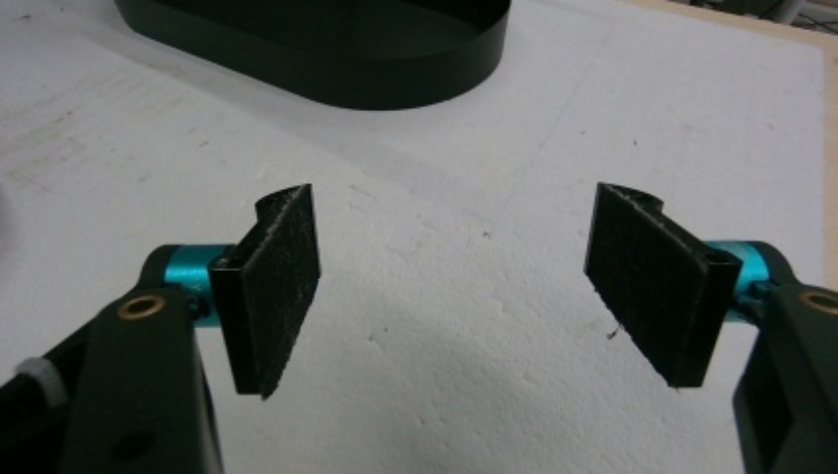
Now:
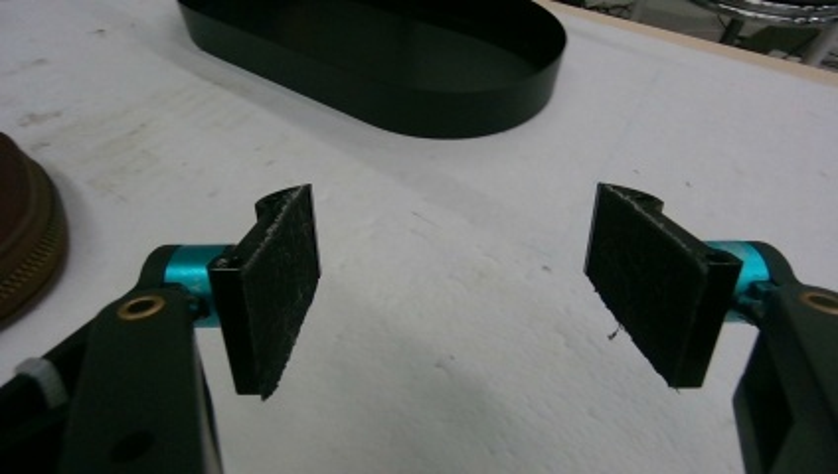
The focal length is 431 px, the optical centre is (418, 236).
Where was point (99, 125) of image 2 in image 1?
[22, 114]
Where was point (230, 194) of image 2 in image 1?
[160, 178]
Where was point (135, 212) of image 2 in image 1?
[58, 202]
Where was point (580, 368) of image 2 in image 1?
[517, 332]
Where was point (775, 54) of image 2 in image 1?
[746, 18]
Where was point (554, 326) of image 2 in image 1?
[492, 292]
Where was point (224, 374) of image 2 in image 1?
hidden
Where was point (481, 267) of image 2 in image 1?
[419, 237]
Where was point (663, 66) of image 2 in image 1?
[614, 26]
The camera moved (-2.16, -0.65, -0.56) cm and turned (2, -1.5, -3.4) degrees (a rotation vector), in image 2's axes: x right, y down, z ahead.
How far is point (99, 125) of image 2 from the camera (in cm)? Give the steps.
Match in image 1: (22, 114)
Lens distortion: small
Corrected for the turn = (22, 114) rotated by (-2, 1.5, 3.4) degrees = (53, 111)
Parallax in x = 53 − 99 = -46 px
Pixels from centre = 53 − 418 = -365 px
Depth = (focal length × move right − pixels from centre × move ahead) ÷ parallax = (431 × (-2.16) − (-365) × (-0.56)) ÷ (-46) = (-930.96 − 204.4) ÷ (-46) = -1135.36 ÷ (-46) = 24.7 cm
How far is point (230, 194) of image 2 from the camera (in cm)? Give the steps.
Match in image 1: (160, 178)
Lens distortion: small
Corrected for the turn = (160, 178) rotated by (-2, 1.5, 3.4) degrees = (180, 179)
Parallax in x = 180 − 230 = -50 px
Pixels from centre = 180 − 418 = -238 px
Depth = (focal length × move right − pixels from centre × move ahead) ÷ parallax = (431 × (-2.16) − (-238) × (-0.56)) ÷ (-50) = (-930.96 − 133.28) ÷ (-50) = -1064.24 ÷ (-50) = 21.3 cm
